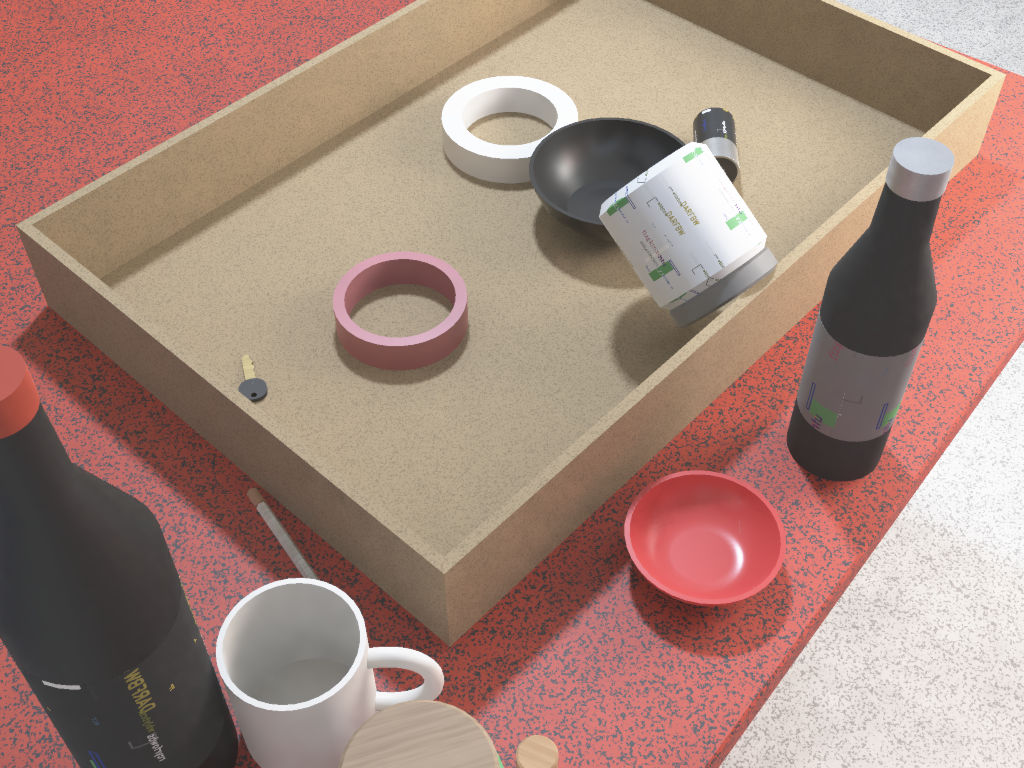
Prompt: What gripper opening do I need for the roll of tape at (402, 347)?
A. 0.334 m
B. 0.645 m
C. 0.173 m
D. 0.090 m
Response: D. 0.090 m

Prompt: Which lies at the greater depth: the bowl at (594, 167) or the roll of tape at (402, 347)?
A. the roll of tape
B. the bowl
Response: B. the bowl

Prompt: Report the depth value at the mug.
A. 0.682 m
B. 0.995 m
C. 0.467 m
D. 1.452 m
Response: A. 0.682 m

